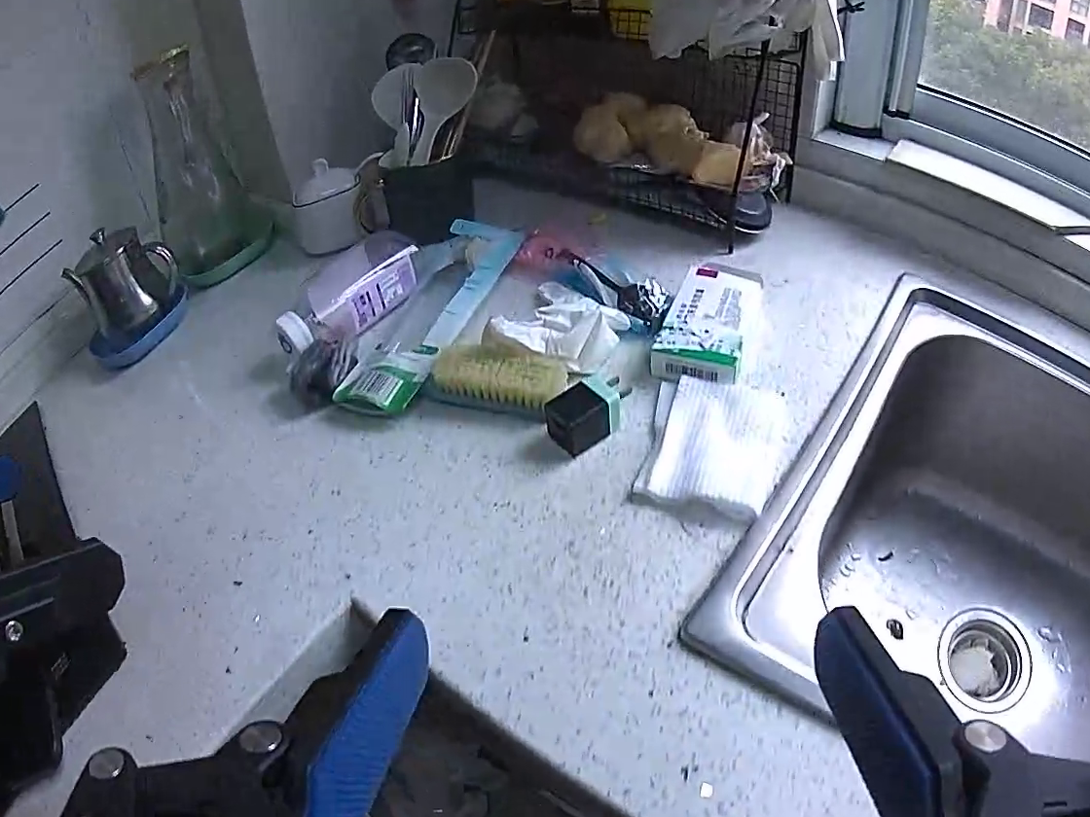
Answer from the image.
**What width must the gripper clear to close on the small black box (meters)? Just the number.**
0.046

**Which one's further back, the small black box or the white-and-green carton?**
white-and-green carton

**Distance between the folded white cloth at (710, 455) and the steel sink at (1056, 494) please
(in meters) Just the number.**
0.395

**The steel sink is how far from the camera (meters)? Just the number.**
0.461

